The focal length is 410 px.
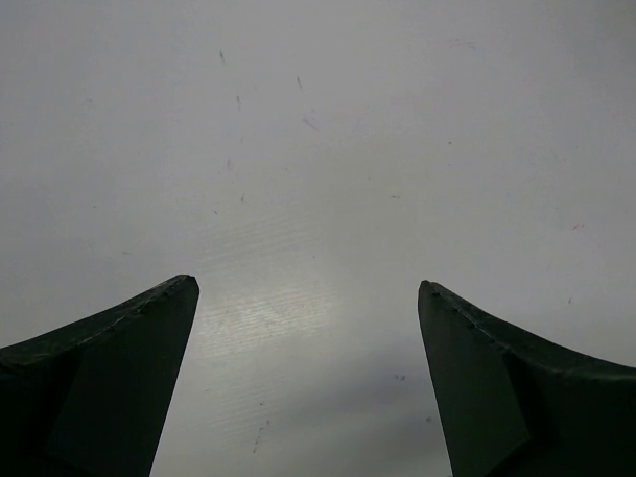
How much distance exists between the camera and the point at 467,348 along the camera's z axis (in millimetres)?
98

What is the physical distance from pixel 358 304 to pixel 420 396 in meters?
0.091

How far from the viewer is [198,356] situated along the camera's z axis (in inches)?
13.83

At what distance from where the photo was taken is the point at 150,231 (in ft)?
1.245

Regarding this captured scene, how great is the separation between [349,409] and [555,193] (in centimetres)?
27.0

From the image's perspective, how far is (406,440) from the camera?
1.083ft

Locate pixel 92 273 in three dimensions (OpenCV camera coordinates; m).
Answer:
(-0.205, 0.032, 0.372)

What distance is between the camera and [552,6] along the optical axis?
0.426m

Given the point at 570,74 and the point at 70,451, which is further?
the point at 570,74

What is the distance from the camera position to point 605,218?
369 mm

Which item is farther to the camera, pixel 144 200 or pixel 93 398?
pixel 144 200

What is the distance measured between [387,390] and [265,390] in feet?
0.336

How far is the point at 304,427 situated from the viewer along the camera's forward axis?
1.100ft

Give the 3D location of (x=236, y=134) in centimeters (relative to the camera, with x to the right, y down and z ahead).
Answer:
(-7.9, -10.2, 40.1)

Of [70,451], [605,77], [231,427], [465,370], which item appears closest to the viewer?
[70,451]

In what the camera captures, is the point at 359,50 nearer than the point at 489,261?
No

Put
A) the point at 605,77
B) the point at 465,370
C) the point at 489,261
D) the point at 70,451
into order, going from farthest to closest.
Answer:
the point at 605,77
the point at 489,261
the point at 465,370
the point at 70,451

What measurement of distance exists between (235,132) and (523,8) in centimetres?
32.8

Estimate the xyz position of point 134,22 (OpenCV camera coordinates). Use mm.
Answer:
(-196, -230, 436)

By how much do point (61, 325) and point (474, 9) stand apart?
1.670 feet

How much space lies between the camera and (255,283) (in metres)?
0.365

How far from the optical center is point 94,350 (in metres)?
0.085
